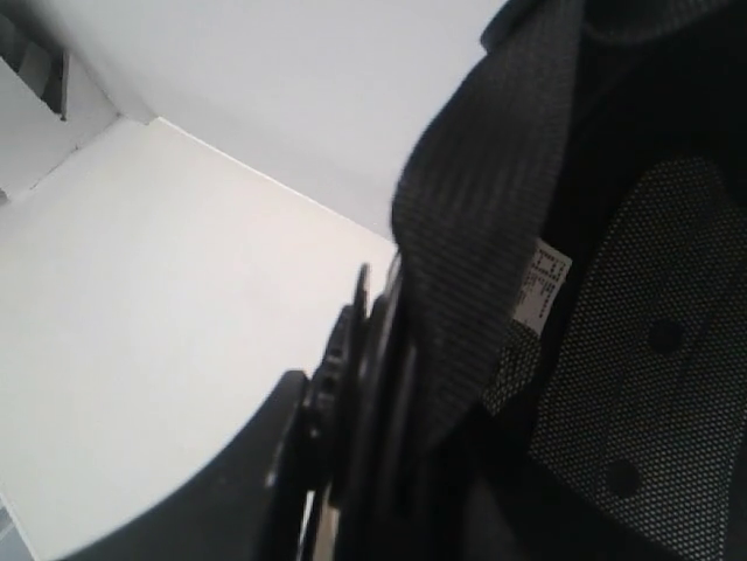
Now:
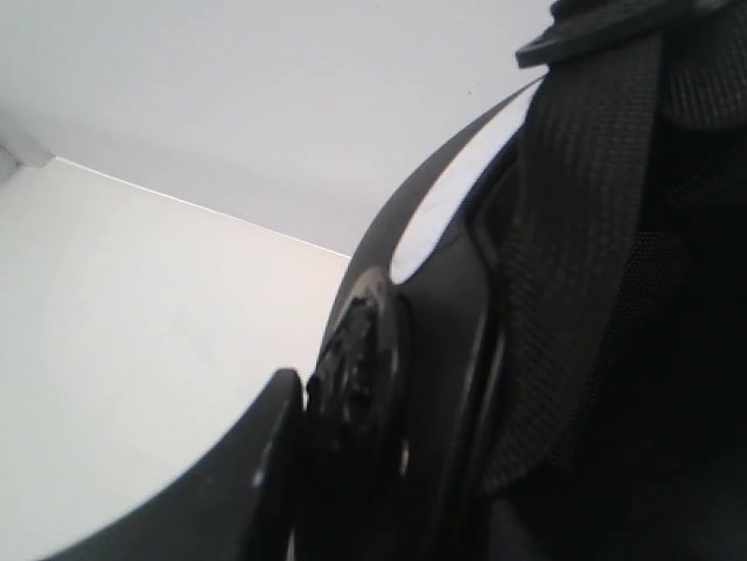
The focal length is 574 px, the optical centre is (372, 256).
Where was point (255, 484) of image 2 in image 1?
on the gripper
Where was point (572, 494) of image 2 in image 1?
on the gripper
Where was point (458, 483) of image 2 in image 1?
on the gripper
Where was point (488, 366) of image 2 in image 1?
moved
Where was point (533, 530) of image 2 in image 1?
on the gripper
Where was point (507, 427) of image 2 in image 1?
on the gripper
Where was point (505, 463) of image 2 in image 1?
on the gripper
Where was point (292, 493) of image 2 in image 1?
on the gripper
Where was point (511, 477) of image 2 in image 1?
on the gripper
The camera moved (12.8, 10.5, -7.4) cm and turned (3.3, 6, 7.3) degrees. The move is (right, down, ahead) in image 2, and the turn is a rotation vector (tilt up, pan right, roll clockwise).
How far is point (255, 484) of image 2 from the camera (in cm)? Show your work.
Match in image 1: it moves with the camera, so can't triangulate
Depth: about 7.7 cm
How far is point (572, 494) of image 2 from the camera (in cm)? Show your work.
Match in image 1: it moves with the camera, so can't triangulate
Depth: about 7.4 cm
